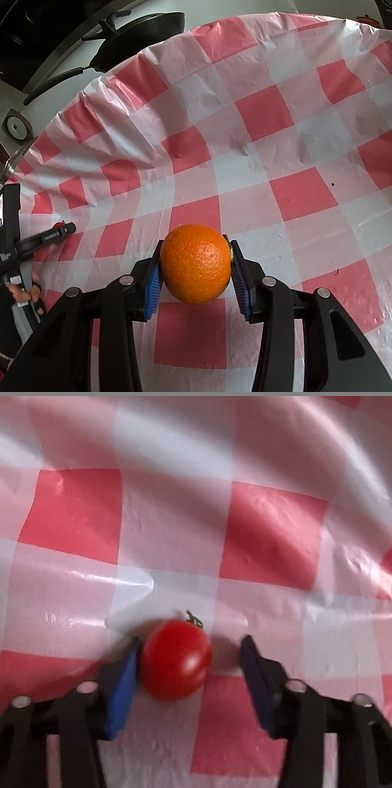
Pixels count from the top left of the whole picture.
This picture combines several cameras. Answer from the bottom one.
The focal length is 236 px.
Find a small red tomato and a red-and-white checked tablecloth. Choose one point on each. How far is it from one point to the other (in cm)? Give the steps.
Small red tomato: pixel (177, 665), depth: about 10.3 cm
Red-and-white checked tablecloth: pixel (263, 531), depth: about 12.7 cm
Offset in the image plane: about 8.2 cm
Depth offset = 12.7 - 10.3 = 2.4 cm
Straight-line distance = sqrt(offset in the image plane^2 + depth offset^2) = sqrt(8.2^2 + 2.4^2) = 8.5 cm
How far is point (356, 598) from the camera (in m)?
0.15
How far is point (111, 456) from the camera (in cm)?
11.1
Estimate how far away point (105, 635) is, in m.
0.12
